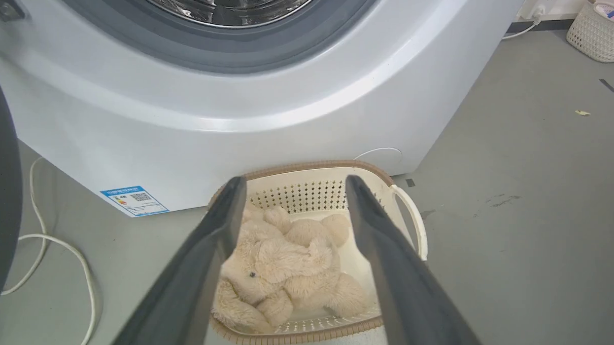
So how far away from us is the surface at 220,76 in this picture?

29.2 cm.

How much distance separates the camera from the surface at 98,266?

48.1 cm.

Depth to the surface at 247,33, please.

31.5 cm.

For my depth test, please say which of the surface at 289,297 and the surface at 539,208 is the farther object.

The surface at 539,208.

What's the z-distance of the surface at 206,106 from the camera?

32.3 cm.

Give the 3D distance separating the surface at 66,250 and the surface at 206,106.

48.5 cm.

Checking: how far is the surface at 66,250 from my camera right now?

49.7 cm.

